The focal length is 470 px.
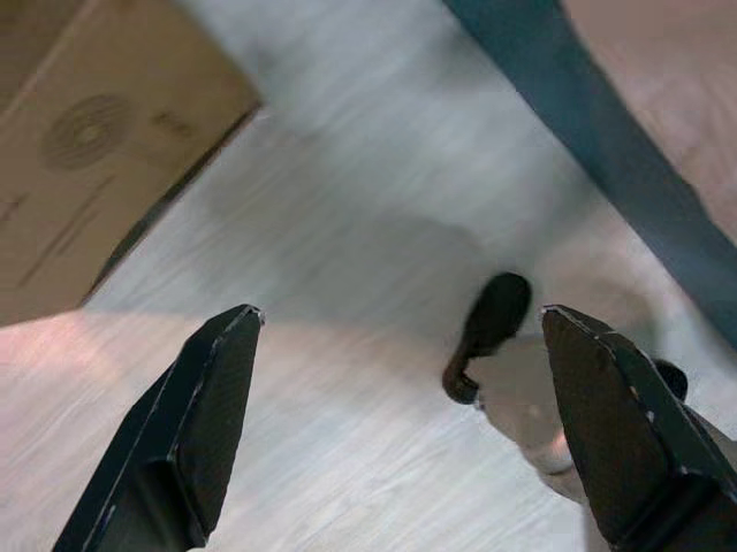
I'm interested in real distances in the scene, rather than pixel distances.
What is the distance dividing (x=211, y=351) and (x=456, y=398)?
0.562 metres

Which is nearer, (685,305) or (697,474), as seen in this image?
(697,474)

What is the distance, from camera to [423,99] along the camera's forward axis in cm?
60.7

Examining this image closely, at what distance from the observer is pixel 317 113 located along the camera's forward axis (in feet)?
1.991

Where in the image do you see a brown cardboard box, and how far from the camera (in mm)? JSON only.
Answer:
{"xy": [93, 151], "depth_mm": 367}

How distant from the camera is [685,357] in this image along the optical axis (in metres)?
0.603

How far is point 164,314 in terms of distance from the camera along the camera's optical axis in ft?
2.091

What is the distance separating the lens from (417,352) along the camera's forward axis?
624 millimetres

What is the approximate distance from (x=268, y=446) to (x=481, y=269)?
14.95 inches

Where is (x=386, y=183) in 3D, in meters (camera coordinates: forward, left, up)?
(0.612, -0.018, 0.119)

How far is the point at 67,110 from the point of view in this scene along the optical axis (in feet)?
1.020

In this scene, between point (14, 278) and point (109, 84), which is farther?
point (14, 278)

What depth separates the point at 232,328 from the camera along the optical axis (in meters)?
0.092

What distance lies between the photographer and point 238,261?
2.066ft

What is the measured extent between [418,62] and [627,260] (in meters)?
0.371

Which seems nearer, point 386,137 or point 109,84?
point 109,84

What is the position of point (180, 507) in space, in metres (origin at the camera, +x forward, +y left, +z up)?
(0.073, 0.030, -0.036)

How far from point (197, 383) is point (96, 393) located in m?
0.689
